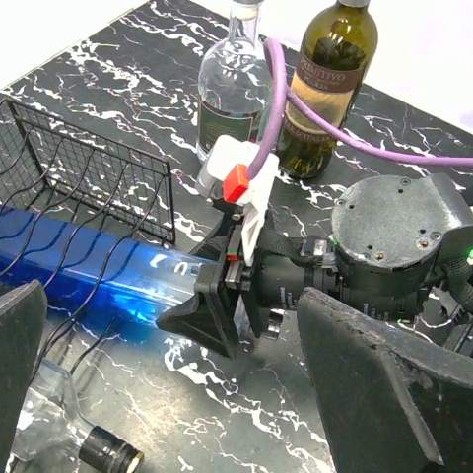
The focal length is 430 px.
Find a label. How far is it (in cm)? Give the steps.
Position in the image: (221, 123)
Endpoints: (199, 125), (250, 136)
Size in pixels = √((250 - 199)² + (136 - 125)²) = 52 px
Real size ≈ 6.4 cm
Depth = focal length · real size / size in pixels = 430 · 6.4 / 52 = 52.9 cm
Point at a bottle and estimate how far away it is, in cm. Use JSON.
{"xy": [337, 51], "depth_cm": 41.4}
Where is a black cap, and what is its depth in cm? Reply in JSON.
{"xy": [107, 453], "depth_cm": 33.8}
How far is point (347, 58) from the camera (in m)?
0.41
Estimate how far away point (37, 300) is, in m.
0.14
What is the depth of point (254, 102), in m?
0.47
